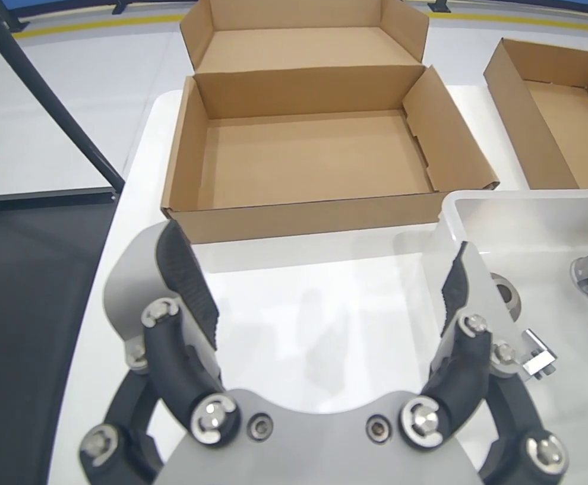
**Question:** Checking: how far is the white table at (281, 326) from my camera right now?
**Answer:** 27.6 cm

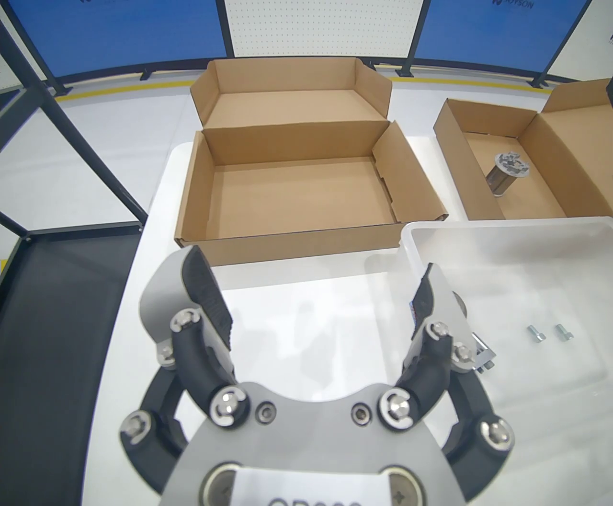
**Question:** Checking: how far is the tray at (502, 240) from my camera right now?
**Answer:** 27.2 cm

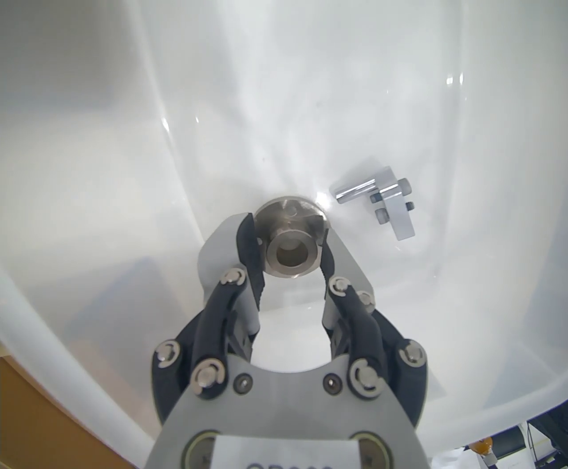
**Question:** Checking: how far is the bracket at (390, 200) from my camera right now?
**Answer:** 12.0 cm

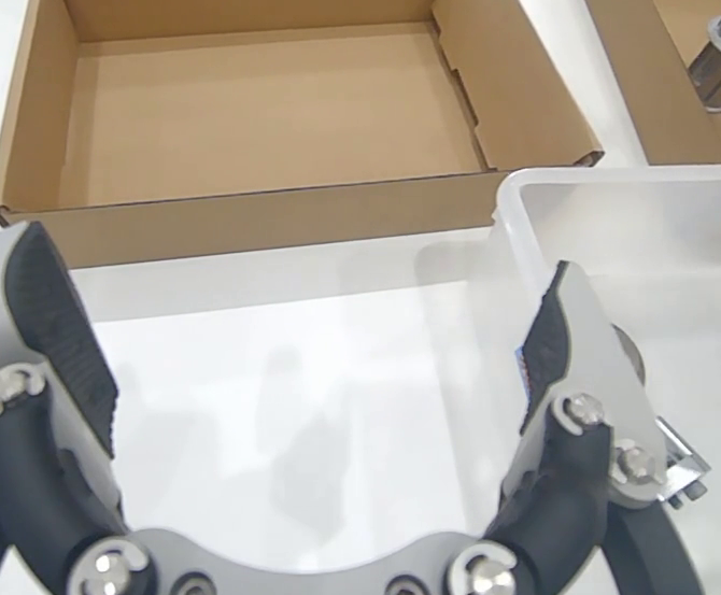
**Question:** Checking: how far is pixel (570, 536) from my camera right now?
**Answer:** 7.8 cm

